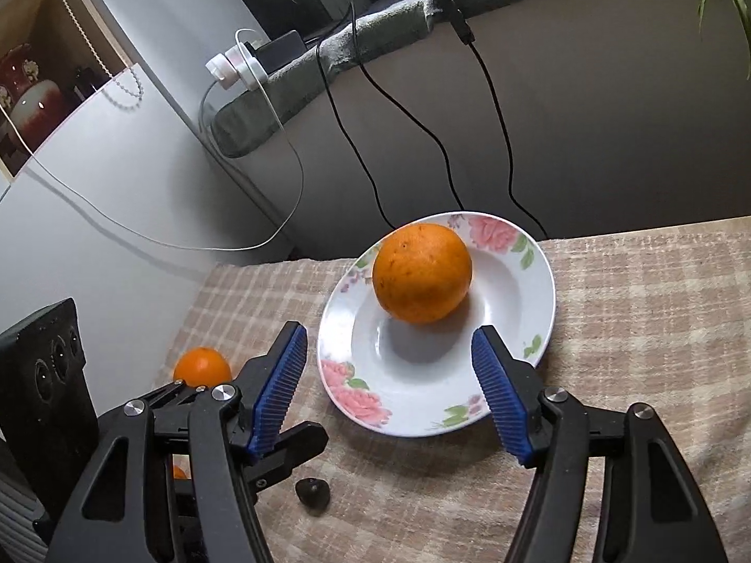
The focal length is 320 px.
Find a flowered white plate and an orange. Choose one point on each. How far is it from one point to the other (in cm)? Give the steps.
Flowered white plate: at (400, 378), depth ~ 21.6 cm
Orange: at (424, 262), depth ~ 20.1 cm
Difference across the image ~ 8.4 cm
Depth difference = 21.6 - 20.1 = 1.5 cm
Distance = sqrt(difference across the image**2 + depth difference**2) = sqrt(8.4**2 + 1.5**2) = 8.5 cm
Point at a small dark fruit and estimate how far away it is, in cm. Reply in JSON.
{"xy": [312, 492], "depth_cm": 16.9}
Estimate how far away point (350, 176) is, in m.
0.451
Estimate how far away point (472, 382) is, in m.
0.180
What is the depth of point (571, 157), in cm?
30.2
